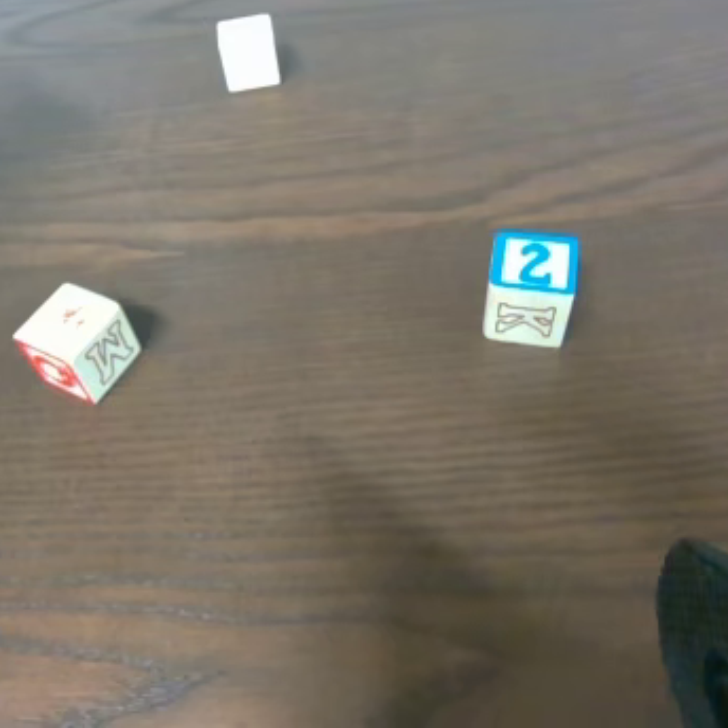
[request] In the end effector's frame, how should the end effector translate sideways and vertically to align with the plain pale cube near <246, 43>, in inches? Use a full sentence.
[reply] To center the plain pale cube near <246, 43> on the tool axis, the gripper moves 1.6 in to the left and 2.6 in up.
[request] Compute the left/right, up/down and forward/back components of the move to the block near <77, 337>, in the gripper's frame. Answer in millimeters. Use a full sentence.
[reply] Using the gripper's own axes, the move from the fingertips to the block near <77, 337> is 88 mm to the left, 31 mm down and 158 mm forward.
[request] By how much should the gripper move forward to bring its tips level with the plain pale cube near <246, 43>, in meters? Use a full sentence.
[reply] In the gripper's forward direction, the gap from the tips to the plain pale cube near <246, 43> measures 0.350 m.
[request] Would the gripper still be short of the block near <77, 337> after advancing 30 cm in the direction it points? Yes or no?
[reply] No.
